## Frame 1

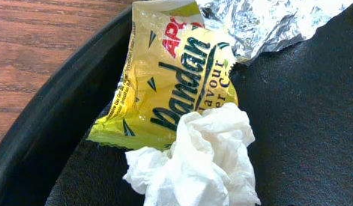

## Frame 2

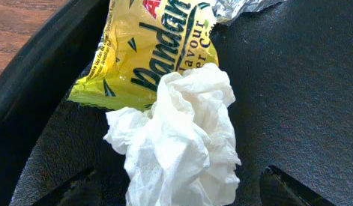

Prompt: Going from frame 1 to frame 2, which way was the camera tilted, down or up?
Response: down

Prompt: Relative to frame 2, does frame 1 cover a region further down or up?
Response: up

